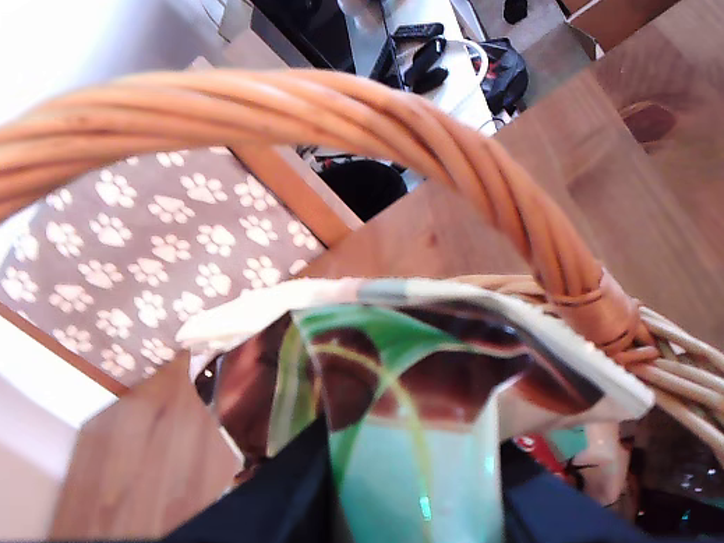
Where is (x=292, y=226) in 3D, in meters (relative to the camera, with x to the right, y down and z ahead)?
(-0.058, -0.037, 0.528)

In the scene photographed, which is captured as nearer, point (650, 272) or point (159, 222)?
point (650, 272)

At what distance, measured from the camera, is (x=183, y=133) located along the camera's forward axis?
0.349 ft

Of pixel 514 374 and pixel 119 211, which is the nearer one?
pixel 514 374

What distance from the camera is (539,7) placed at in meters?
1.88

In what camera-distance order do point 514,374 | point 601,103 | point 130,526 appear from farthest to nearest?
point 130,526
point 601,103
point 514,374

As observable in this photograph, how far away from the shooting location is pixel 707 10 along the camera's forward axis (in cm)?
38.2

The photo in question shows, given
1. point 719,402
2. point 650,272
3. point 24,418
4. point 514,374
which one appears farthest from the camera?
point 24,418

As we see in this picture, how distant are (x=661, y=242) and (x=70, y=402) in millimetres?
610

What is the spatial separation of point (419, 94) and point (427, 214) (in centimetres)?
90.2

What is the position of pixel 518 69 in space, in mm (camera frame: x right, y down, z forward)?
(346, -448, 1402)

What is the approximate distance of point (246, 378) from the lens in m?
0.12

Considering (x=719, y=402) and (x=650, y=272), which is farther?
(x=650, y=272)

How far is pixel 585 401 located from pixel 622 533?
2.5 cm

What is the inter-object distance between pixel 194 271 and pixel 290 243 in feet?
0.32

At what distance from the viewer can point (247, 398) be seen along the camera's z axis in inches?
4.85

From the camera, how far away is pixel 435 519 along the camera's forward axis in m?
0.08

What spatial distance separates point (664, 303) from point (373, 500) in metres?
0.26

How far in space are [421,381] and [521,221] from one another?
2.12 inches

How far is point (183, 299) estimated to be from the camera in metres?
0.59

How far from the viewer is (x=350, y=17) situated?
1.72m

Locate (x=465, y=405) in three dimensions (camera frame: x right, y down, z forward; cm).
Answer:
(1.5, 1.9, 8.8)

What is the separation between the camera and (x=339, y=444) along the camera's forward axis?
0.09 m
